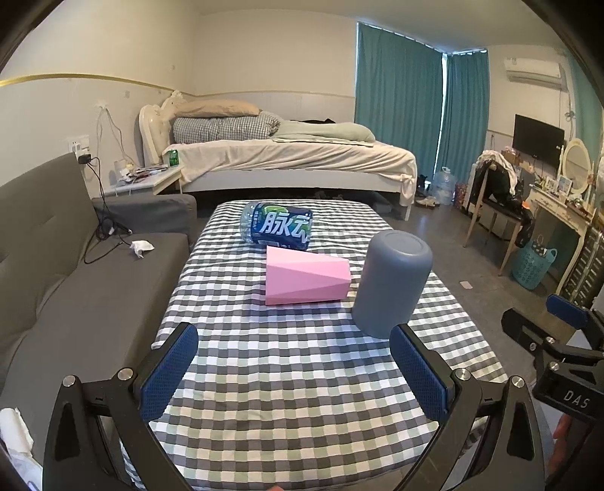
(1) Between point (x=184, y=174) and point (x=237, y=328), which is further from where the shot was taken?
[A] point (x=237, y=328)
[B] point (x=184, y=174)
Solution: B
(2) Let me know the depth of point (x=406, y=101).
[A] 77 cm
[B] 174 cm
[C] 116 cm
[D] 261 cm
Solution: D
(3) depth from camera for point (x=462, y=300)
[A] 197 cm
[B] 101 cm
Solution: B
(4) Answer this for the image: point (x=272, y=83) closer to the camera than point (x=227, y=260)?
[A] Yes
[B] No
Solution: B
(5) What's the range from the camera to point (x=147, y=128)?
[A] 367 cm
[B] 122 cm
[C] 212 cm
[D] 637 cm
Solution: B
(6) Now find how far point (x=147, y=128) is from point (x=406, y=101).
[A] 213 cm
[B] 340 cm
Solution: B
